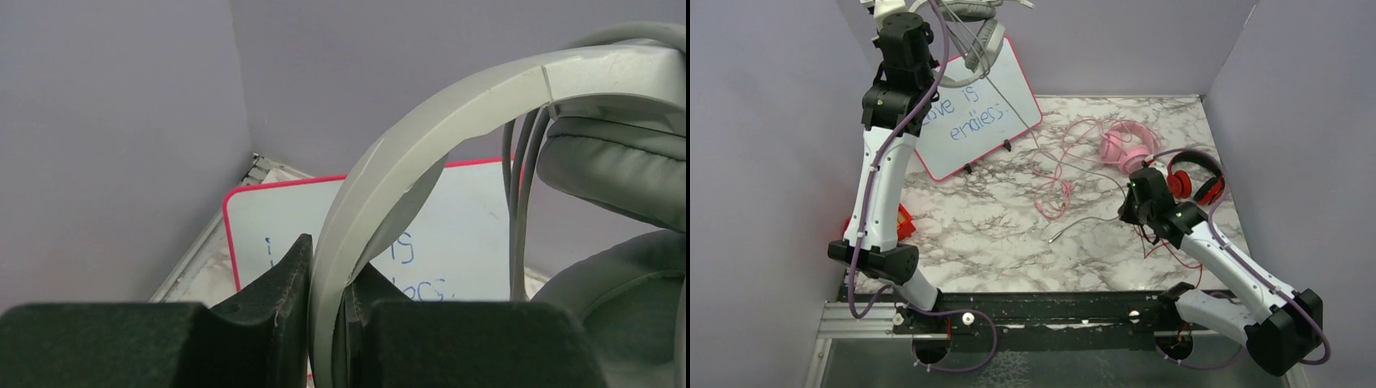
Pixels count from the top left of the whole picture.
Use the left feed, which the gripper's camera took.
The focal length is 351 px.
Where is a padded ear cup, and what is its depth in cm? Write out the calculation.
Position in the image: (615, 165)
Edges: (608, 209), (631, 125)
Apparent size = √((631 - 608)² + (209 - 125)²) = 87 px
Actual size ≈ 2.8 cm
Depth = focal length · actual size / apparent size = 351 · 2.8 / 87 = 11.3 cm
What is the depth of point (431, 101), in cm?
9.2
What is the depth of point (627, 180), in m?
0.10
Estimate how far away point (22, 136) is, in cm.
30.3
